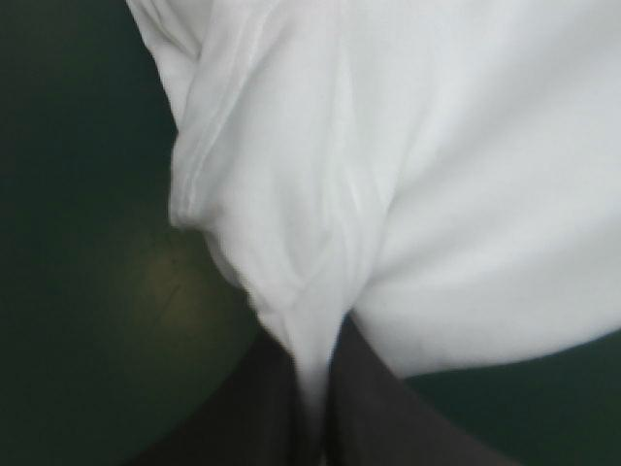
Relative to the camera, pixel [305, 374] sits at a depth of 94 millimeters.
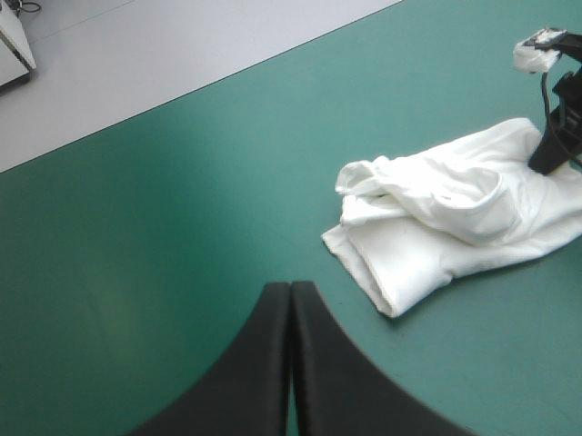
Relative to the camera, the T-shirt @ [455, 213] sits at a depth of 460 millimeters.
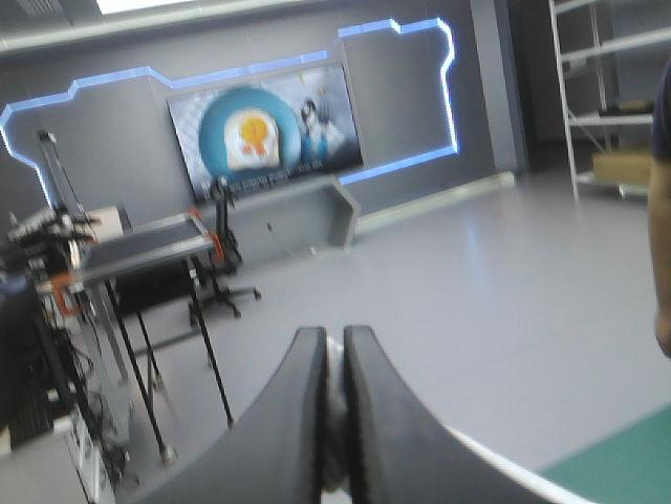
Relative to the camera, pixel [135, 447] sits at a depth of 2926 millimeters.
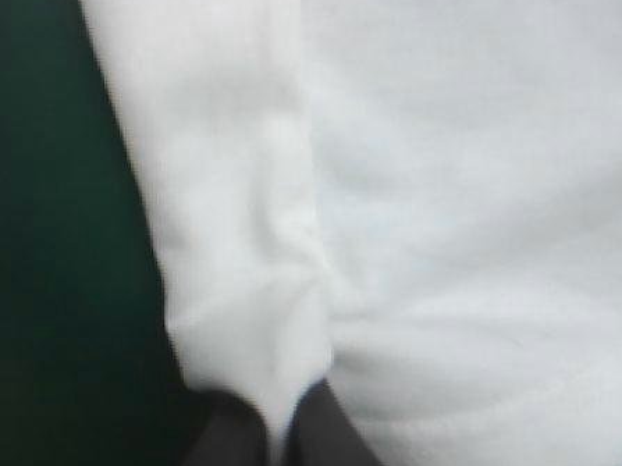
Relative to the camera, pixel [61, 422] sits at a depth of 125 millimeters.
